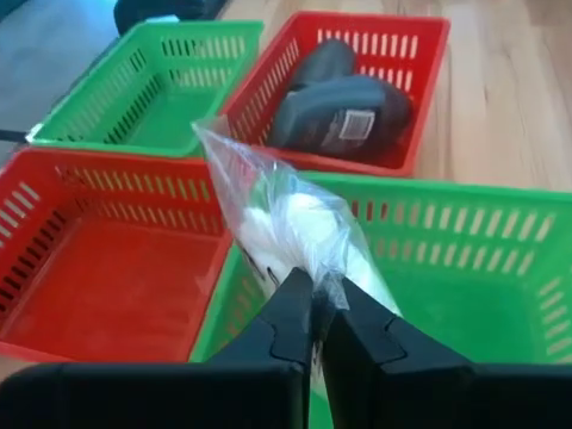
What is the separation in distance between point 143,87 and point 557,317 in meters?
0.33

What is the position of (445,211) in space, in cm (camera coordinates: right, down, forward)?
(7.4, -0.1, 18.0)

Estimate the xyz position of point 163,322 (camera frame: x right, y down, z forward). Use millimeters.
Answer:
(-66, 59, 208)

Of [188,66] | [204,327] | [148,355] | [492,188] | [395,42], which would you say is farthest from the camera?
[188,66]

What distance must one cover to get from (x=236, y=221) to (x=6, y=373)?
17.9 cm

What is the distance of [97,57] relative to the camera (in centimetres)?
221.5

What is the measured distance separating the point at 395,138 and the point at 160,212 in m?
0.15

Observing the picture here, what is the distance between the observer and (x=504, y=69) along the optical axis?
0.31m

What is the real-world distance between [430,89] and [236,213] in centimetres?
15.5

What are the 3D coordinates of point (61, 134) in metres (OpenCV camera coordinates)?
(-0.148, -0.053, 0.251)

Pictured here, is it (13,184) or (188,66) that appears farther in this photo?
(188,66)

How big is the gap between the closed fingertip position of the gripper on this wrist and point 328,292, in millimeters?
22

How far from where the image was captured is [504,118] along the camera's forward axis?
0.28 m

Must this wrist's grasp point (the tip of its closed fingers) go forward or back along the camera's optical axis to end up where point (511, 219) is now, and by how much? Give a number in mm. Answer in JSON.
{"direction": "forward", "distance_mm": 64}

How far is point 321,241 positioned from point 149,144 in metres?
0.24

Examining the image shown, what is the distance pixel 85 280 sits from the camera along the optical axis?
230mm

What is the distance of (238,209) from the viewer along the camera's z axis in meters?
0.12

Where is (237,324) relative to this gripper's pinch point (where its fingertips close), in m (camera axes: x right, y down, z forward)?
(-0.029, 0.026, 0.051)

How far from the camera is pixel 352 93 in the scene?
21.0 cm

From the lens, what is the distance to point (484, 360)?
0.18 metres

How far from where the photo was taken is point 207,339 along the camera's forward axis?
5.58 inches

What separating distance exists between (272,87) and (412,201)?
0.14 meters

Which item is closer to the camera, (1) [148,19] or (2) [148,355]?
(2) [148,355]

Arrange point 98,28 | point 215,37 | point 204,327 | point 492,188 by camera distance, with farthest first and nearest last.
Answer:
1. point 98,28
2. point 215,37
3. point 492,188
4. point 204,327

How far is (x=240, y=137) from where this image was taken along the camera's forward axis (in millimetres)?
241

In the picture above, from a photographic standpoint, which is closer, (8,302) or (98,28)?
(8,302)

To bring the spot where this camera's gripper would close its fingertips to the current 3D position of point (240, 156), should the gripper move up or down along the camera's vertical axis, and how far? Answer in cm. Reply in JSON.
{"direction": "up", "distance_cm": 3.9}
